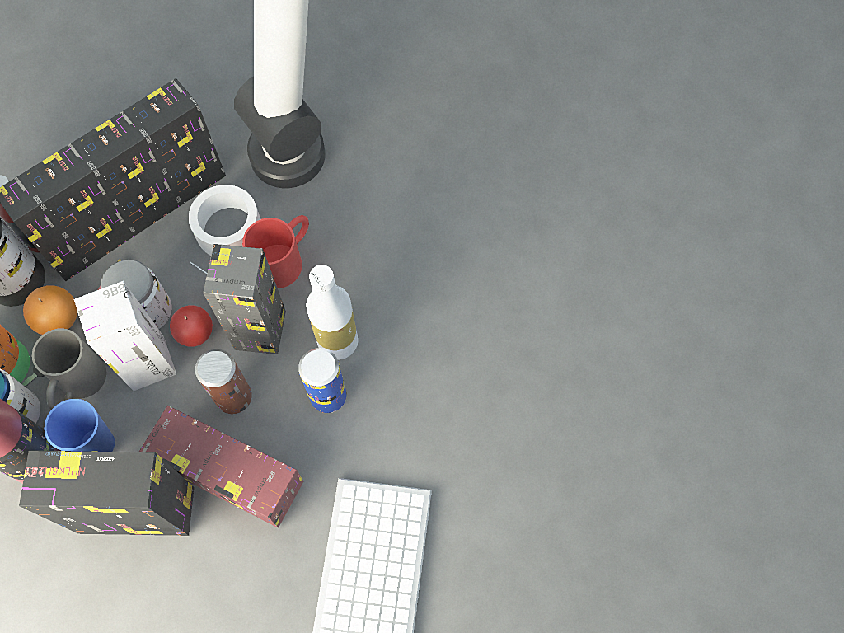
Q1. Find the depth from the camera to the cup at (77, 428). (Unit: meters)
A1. 1.32 meters

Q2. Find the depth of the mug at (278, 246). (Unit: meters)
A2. 1.45 meters

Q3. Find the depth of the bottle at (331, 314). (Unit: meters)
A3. 1.24 meters

